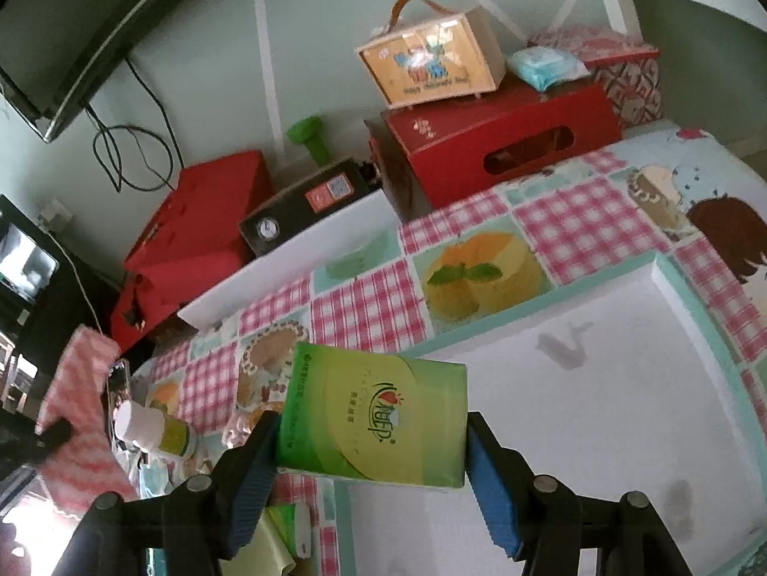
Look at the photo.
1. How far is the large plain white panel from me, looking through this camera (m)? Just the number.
0.193
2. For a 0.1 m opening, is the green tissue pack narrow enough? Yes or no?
yes
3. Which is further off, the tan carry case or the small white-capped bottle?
tan carry case
